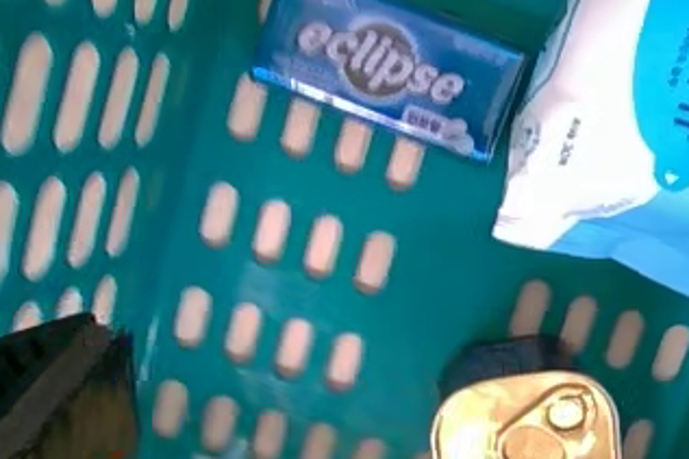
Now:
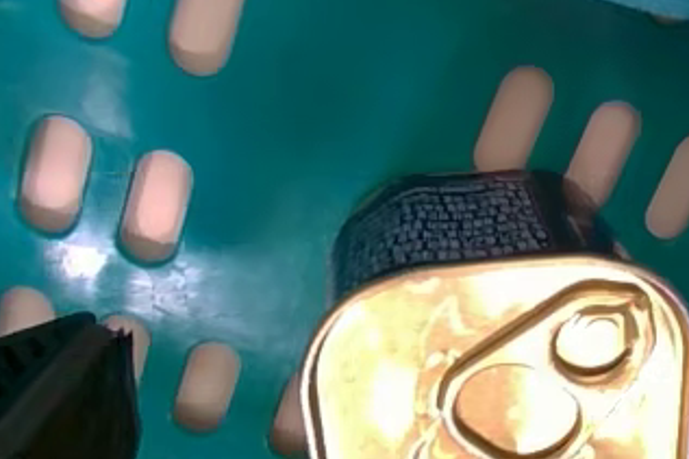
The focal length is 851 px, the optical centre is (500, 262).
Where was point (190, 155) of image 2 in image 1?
[362, 335]
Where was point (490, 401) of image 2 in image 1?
[520, 446]
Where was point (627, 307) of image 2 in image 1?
[581, 395]
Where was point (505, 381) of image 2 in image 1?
[527, 436]
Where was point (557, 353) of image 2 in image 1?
[550, 420]
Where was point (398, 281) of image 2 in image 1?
[474, 387]
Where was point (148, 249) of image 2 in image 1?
[339, 386]
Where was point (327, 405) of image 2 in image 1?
[442, 449]
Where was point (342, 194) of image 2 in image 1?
[441, 353]
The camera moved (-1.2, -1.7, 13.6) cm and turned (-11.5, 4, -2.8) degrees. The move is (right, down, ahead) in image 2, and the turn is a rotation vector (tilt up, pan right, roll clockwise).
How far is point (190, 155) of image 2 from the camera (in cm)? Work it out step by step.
Same point in image 1: (362, 335)
Lens distortion: small
Without the rotation = (362, 335) rotated by (11.5, -4, 2.8) degrees = (300, 155)
Disparity in x = 300 - 190 = 110 px
Pixels from centre = 300 - 500 = -200 px
Depth = (focal length · move right - pixels from centre · move ahead) / disparity = (851 · (-1.2) - (-200) · 13.6) / 110 = (-1021.2 - (-2720)) / 110 = 1698.8 / 110 = 15.4 cm
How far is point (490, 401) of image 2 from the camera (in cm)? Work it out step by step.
Same point in image 1: (520, 446)
Lens distortion: small
Without the rotation = (520, 446) rotated by (11.5, -4, 2.8) degrees = (456, 272)
Disparity in y = 272 - 401 = -129 px
Pixels from centre = 272 - 262 = 10 px
Depth = (focal length · move down - pixels from centre · move ahead) / disparity = (851 · (-1.7) - 10 · 13.6) / (-129) = (-1446.7 - 136) / (-129) = -1582.7 / (-129) = 12.3 cm
